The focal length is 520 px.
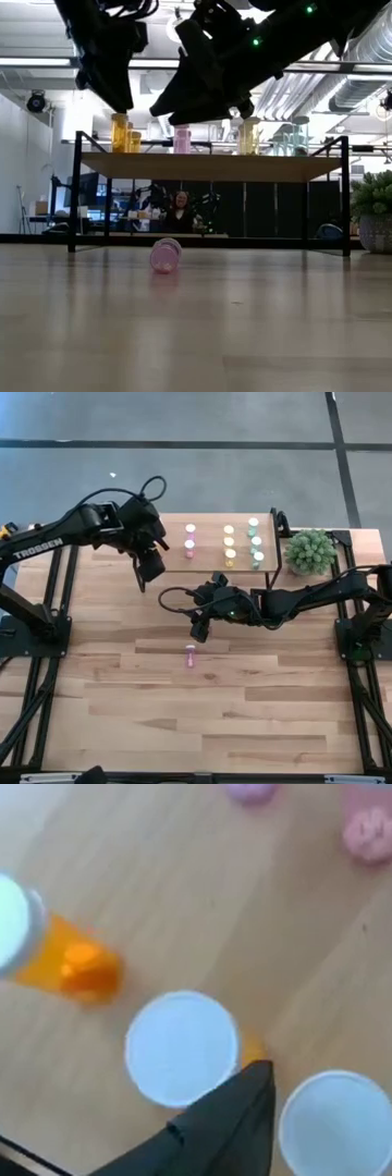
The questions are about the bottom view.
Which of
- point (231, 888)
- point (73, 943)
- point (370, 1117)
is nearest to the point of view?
point (370, 1117)

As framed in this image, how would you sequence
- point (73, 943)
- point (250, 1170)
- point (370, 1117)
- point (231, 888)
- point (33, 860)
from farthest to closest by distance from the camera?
point (33, 860), point (231, 888), point (73, 943), point (370, 1117), point (250, 1170)

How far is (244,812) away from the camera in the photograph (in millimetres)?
198

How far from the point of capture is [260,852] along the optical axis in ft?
0.632

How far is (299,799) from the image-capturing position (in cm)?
19.3

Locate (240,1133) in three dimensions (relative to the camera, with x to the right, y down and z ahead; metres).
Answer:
(0.006, 0.022, 0.074)

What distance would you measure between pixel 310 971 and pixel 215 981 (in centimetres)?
3.4

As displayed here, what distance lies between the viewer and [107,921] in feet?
0.668

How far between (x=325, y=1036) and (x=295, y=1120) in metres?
0.067

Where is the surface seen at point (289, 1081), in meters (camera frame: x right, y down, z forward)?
(0.031, 0.034, 0.174)

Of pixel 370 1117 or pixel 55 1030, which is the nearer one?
pixel 370 1117

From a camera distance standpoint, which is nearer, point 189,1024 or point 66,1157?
point 189,1024

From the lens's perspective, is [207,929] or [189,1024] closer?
[189,1024]

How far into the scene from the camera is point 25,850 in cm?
21.9

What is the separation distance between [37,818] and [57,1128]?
116 millimetres

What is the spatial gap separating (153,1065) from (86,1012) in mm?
79

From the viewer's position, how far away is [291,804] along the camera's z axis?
0.193 metres

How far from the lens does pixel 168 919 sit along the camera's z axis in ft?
0.648

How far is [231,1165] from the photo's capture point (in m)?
0.070

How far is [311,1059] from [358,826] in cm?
8.2

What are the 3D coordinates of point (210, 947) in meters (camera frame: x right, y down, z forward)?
(0.006, -0.011, 0.191)

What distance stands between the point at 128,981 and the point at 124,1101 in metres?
0.042

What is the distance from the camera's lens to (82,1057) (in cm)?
19.6
